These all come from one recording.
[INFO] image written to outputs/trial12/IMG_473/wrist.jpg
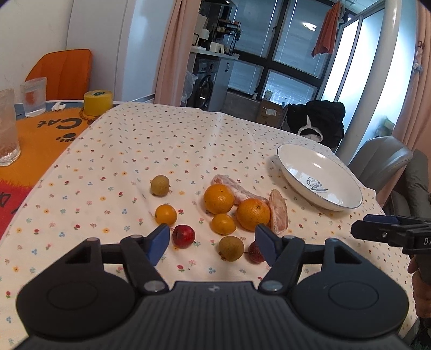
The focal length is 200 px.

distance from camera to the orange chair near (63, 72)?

71.2 centimetres

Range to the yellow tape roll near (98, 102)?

40.4 centimetres

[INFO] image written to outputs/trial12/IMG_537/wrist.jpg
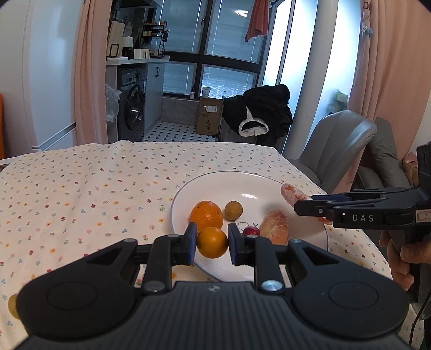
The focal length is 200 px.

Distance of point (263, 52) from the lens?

214.3 centimetres

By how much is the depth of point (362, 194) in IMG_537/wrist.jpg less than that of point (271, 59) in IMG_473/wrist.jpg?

213.2 centimetres

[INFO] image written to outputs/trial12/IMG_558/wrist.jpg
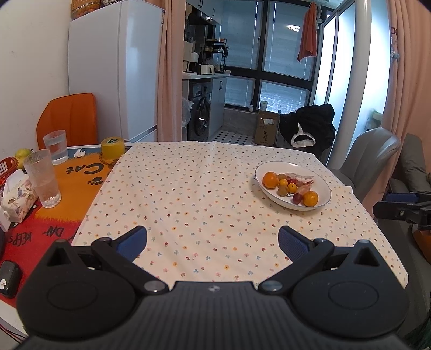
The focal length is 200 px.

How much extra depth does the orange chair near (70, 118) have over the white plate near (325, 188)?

45.7 centimetres

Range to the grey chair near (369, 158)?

100.7 centimetres

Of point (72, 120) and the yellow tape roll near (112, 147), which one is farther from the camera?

Point (72, 120)

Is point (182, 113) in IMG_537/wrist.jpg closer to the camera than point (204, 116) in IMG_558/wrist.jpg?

No

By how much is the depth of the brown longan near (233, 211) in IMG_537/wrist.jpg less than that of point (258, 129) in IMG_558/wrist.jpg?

235.8 centimetres

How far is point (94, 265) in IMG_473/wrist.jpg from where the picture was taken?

6.4 centimetres

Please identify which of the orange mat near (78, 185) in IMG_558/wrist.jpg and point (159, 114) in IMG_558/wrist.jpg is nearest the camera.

The orange mat near (78, 185) in IMG_558/wrist.jpg

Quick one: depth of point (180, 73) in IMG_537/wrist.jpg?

245.4 centimetres

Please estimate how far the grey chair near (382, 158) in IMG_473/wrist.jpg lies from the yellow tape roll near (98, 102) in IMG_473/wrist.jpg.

140.6 centimetres

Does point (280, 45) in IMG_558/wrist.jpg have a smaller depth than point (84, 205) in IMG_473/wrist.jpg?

No

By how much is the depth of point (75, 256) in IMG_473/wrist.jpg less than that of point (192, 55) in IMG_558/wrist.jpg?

186.7 centimetres

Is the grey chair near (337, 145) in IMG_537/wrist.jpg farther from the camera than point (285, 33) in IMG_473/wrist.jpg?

No

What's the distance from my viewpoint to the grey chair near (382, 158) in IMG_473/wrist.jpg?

89.7 centimetres

